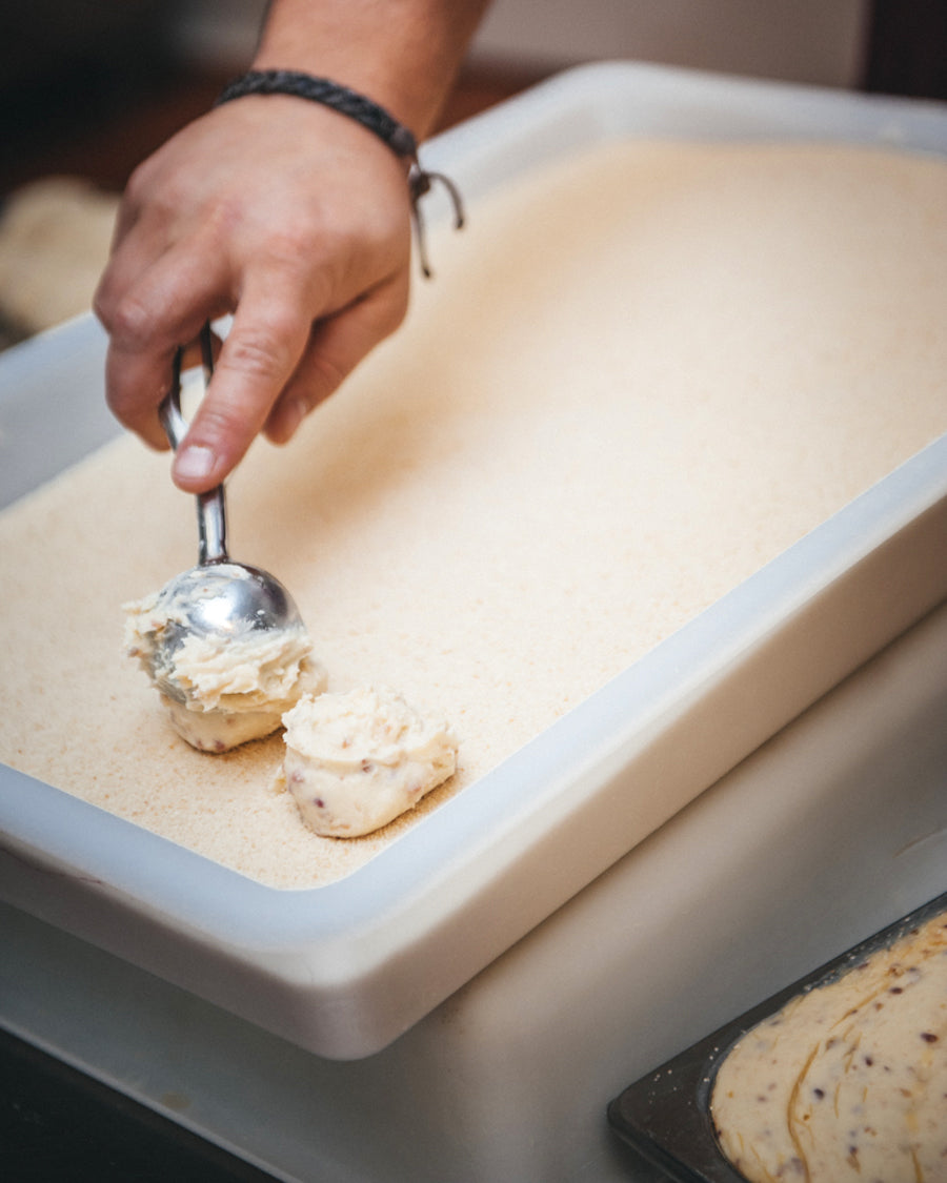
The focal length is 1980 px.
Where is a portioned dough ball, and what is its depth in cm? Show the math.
Pixel: (362, 759)
Endpoints: (283, 773), (456, 743)
Size in the image = √((456 − 283)² + (773 − 743)²) = 176 px
Real size ≈ 5.1 cm
Distance = focal length × real size ÷ size in the image = 1980 × 5.1 ÷ 176 = 57.4 cm
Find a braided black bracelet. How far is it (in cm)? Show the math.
Pixel: (366, 120)
Endpoints: (253, 69), (463, 209)
Size in the image = √((463 − 253)² + (209 − 69)²) = 252 px
Real size ≈ 9.5 cm
Distance = focal length × real size ÷ size in the image = 1980 × 9.5 ÷ 252 = 74.6 cm
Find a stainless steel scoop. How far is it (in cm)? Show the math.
Pixel: (215, 574)
Endpoints: (182, 698), (204, 329)
Size in the image = √((204 − 182)² + (698 − 329)²) = 370 px
Real size ≈ 11.5 cm
Distance = focal length × real size ÷ size in the image = 1980 × 11.5 ÷ 370 = 61.5 cm
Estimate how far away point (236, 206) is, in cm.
70.1
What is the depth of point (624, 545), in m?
0.68
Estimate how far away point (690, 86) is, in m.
0.98
